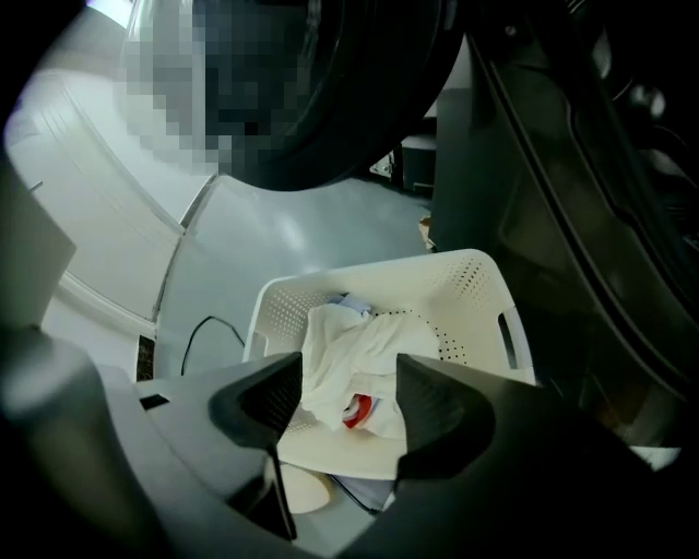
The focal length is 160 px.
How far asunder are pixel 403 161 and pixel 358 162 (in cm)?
30.9

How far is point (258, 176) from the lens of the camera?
9.28 inches

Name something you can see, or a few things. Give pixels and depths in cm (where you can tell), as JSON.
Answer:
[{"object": "white garment", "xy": [355, 355]}, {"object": "basket", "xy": [481, 289], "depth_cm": 19.8}]

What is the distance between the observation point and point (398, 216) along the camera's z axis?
464mm

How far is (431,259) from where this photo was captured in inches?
8.05

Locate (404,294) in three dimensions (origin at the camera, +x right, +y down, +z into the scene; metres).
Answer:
(0.094, 0.028, 0.280)

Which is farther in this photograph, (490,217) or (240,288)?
(240,288)

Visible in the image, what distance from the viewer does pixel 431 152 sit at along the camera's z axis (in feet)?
1.050

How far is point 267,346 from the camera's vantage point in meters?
0.237

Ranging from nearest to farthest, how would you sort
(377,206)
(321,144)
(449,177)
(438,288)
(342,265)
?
(321,144) → (449,177) → (438,288) → (342,265) → (377,206)

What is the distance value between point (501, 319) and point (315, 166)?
31.4cm

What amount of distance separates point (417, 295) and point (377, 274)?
3.98 inches

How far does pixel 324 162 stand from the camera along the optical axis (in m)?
0.189

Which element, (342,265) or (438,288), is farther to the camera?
(342,265)

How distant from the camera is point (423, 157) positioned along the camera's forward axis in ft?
1.130

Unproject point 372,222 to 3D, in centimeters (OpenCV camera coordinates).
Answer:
(6.6, -16.8, 47.7)

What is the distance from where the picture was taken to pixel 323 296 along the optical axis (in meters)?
0.285

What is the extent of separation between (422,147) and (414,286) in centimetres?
35.1
